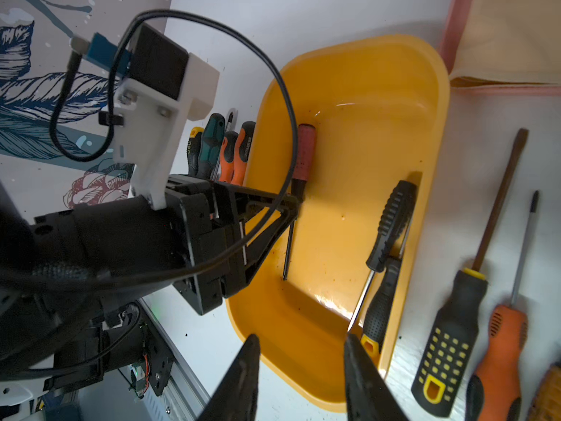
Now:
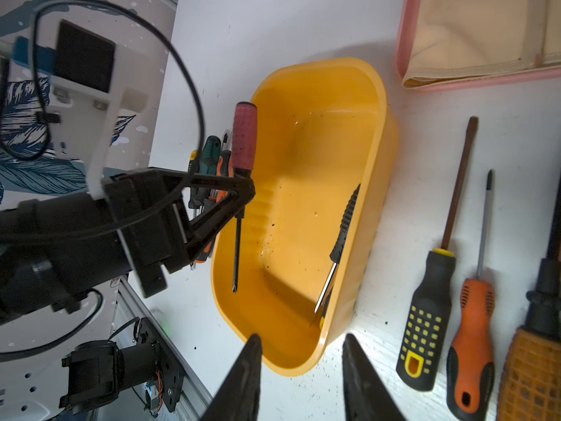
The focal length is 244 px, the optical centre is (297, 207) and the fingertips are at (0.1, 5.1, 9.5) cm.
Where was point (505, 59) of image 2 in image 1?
out of view
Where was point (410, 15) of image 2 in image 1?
[462, 3]
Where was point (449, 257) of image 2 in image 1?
[481, 280]
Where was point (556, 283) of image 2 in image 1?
out of view
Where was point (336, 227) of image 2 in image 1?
[372, 230]
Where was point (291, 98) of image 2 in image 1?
[320, 83]
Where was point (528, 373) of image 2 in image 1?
out of view
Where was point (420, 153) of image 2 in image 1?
[456, 161]
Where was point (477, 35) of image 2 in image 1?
[542, 35]
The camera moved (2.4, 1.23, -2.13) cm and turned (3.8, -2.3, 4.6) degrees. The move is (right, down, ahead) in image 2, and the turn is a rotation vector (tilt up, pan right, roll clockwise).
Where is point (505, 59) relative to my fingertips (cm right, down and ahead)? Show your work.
In image 1: out of view, so can't triangulate
Depth ~ 17.0 cm
Right of the camera ~ 14.5 cm
Down from the camera ~ -9.6 cm
From the fingertips = (right, down, depth) - fingertips = (14.5, -9.6, 17.0) - (0.1, 5.1, 9.5) = (14.4, -14.7, 7.5) cm
Between the fingers? no
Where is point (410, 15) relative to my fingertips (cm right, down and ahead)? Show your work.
In image 1: (462, 3)
Lens distortion: small
Corrected for the turn = (462, 3) rotated by (-3.8, 2.3, -4.6) degrees = (451, 12)
Shift in x = 451 - 410 = 41 px
Pixels from centre = 451 - 297 = 154 px
Depth = (focal length * move right - pixels from centre * move ahead) / shift = (244 * 2.4 - 154 * (-2.13)) / 41 = (585.6 - (-328.02)) / 41 = 913.62 / 41 = 22.3 cm
Right of the camera ~ 10.4 cm
Down from the camera ~ -16.4 cm
From the fingertips = (right, down, depth) - fingertips = (10.4, -16.4, 22.3) - (0.1, 5.1, 9.5) = (10.3, -21.5, 12.8) cm
Between the fingers? no
